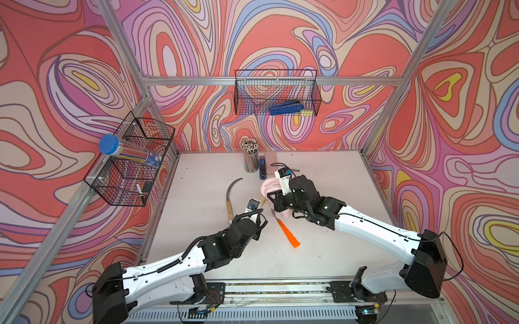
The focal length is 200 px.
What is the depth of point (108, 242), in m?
0.73
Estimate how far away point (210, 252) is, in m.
0.54
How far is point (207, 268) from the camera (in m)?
0.52
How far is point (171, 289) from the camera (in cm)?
56.8
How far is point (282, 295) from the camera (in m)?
0.76
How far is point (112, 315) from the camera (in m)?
0.40
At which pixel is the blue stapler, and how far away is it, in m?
(262, 161), 1.140 m
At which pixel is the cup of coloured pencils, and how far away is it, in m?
(251, 160), 1.051 m
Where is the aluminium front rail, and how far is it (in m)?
(218, 293), 0.743 m
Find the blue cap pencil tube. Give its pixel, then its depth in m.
(145, 155), 0.742 m
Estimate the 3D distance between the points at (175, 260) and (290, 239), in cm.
52.1
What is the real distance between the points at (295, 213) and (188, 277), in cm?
40.5
